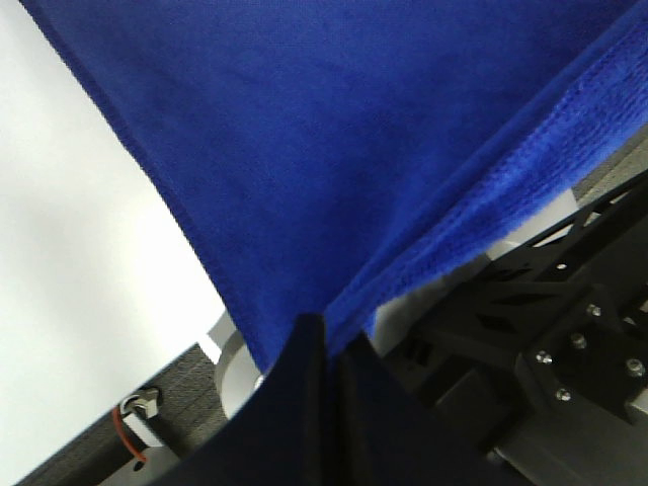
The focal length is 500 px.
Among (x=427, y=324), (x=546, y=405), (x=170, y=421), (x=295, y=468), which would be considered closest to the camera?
(x=295, y=468)

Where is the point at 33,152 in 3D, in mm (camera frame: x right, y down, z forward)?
(-133, -32, 233)

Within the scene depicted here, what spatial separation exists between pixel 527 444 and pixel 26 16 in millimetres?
443

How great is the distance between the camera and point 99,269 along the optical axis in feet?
0.830

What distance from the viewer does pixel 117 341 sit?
263mm

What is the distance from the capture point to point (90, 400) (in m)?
0.264

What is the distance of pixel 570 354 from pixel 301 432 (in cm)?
31.9

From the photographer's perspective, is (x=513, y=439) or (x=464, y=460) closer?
(x=464, y=460)

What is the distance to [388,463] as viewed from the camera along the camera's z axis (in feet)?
0.206

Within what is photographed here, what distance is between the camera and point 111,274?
0.256 metres

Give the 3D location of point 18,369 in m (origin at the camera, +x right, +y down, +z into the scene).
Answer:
(-0.149, 0.073, 0.248)

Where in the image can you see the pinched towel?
[334, 192]

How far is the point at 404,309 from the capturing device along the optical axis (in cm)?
52.3

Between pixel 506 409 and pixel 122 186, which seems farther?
pixel 506 409

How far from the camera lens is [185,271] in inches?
10.59

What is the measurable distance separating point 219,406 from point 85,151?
0.938 metres

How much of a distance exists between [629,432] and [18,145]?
0.432m

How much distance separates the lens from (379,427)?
0.238ft
